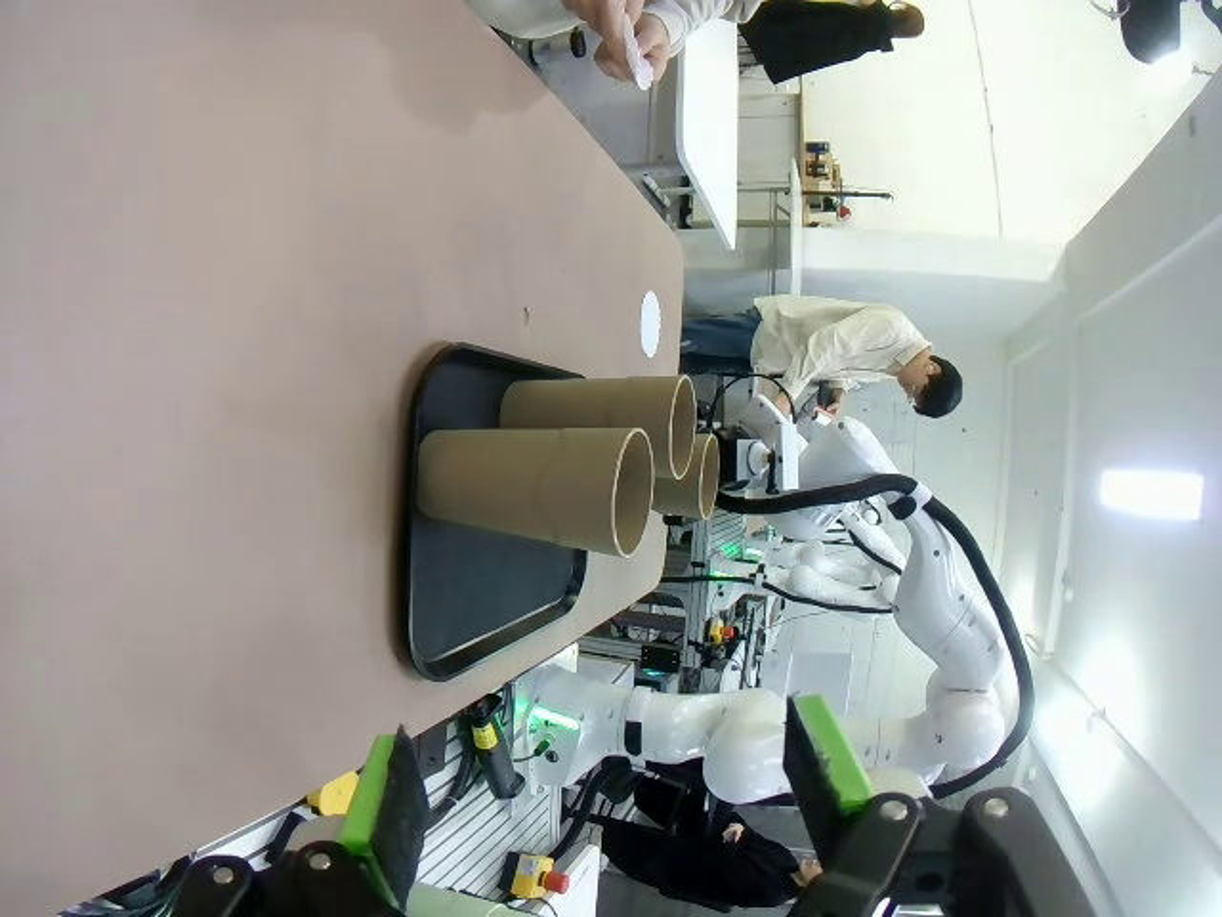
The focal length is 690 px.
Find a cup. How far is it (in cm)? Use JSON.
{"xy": [575, 488], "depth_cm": 42.6}
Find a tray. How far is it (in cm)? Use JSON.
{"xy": [478, 587], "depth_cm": 58.8}
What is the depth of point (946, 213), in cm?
349.8
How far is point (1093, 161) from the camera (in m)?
3.130
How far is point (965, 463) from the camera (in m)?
4.117
